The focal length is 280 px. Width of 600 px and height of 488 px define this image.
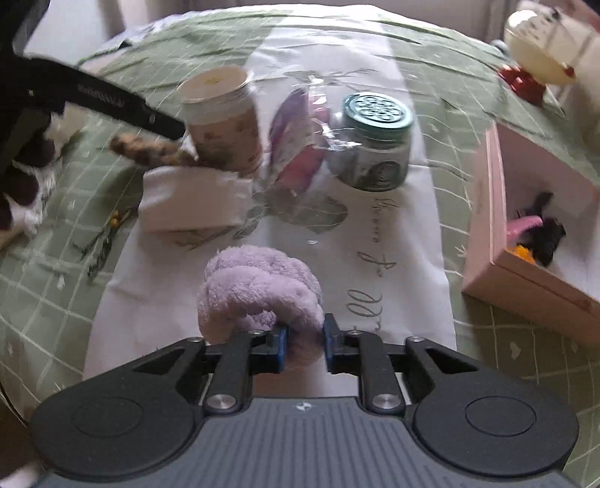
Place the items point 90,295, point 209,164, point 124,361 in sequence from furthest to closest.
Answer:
point 209,164 > point 90,295 > point 124,361

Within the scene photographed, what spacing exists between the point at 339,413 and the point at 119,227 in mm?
284

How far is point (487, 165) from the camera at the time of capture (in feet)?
0.773

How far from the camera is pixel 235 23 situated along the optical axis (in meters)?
0.625

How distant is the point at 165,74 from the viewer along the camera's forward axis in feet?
1.417

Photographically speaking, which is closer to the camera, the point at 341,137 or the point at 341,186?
the point at 341,137

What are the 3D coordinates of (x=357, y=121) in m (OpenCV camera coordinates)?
(0.044, -0.109, 0.207)

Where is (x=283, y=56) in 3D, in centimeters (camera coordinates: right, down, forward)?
(-4.0, -39.0, 45.0)

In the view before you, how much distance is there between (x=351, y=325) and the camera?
20.2 cm

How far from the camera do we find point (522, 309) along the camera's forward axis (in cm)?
18.9

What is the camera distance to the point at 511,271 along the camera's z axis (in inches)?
6.53

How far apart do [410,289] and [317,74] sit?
0.382 metres

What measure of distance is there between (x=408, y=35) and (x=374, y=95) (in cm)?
63.1

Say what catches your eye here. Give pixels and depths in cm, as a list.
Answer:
- fluffy lilac scrunchie (259,293): 11.5 cm
- open pink box (525,240): 22.4 cm
- leopard scrunchie (146,150): 25.4 cm
- folded white cloth (191,203): 23.2 cm
- bedspread (413,233): 24.2 cm

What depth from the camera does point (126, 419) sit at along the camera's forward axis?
4.4 centimetres

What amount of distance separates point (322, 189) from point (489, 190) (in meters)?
0.164

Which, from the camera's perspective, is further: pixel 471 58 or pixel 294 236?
pixel 471 58

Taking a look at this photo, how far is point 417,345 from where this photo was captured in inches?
3.28
